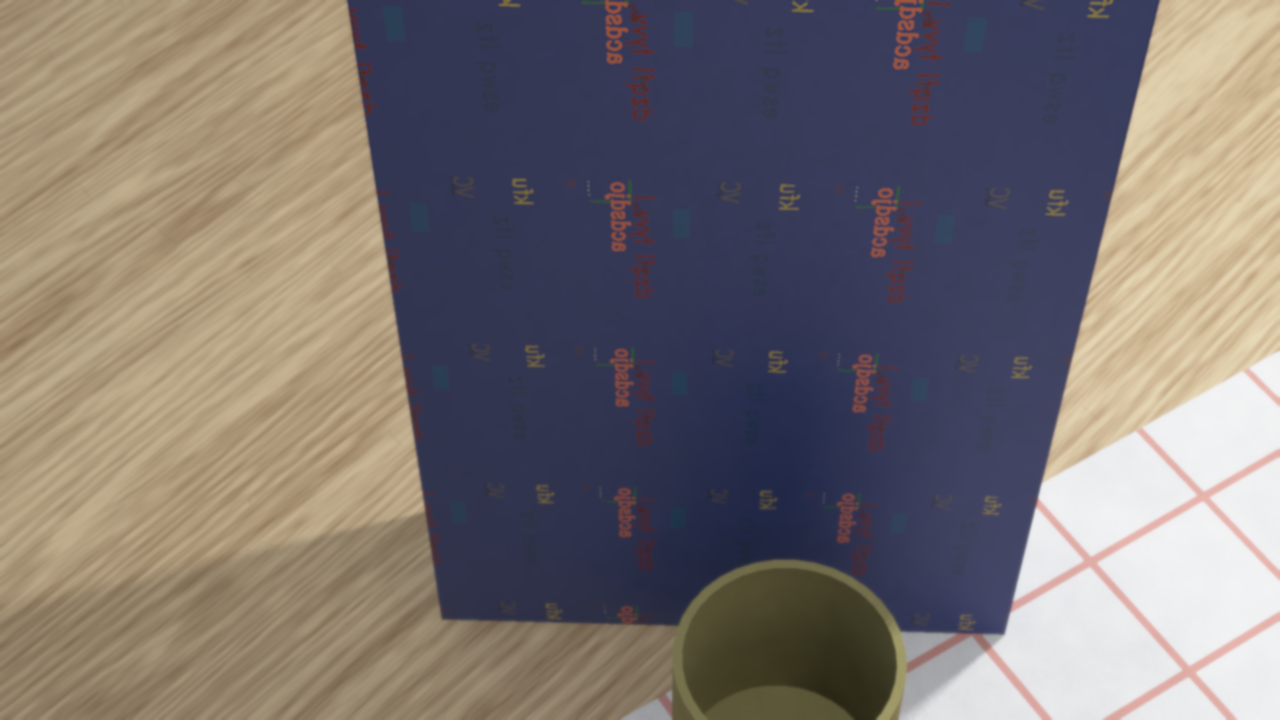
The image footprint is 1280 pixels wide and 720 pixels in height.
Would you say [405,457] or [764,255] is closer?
[764,255]

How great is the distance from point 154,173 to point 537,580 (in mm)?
281

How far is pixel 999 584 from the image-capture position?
733 millimetres

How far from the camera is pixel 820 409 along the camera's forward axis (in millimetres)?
658

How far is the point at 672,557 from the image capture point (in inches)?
28.61

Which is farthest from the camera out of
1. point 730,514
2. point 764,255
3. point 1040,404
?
point 730,514

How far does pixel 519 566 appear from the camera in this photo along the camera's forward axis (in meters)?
0.73

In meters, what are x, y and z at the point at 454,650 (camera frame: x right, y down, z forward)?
(-0.066, 0.103, 0.760)

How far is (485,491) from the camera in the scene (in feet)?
2.29

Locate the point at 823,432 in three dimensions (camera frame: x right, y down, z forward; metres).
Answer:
(0.057, 0.023, 0.667)

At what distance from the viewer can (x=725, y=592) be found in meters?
0.68

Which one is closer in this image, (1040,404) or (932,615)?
(1040,404)

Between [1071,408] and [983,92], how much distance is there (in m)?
0.30

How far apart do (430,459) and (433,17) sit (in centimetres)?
19.2

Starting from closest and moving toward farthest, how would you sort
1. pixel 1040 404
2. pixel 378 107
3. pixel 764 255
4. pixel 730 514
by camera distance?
1. pixel 378 107
2. pixel 764 255
3. pixel 1040 404
4. pixel 730 514

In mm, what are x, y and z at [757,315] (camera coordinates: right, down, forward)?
(34, -13, 624)

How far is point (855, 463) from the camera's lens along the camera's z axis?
0.68 metres

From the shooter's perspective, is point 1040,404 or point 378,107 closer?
point 378,107

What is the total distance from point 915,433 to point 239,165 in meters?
0.37

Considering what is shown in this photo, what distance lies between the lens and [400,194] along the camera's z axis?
1.929 feet

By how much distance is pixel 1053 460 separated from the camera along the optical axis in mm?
809

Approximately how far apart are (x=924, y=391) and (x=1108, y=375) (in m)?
0.21

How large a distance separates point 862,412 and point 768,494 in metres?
0.05
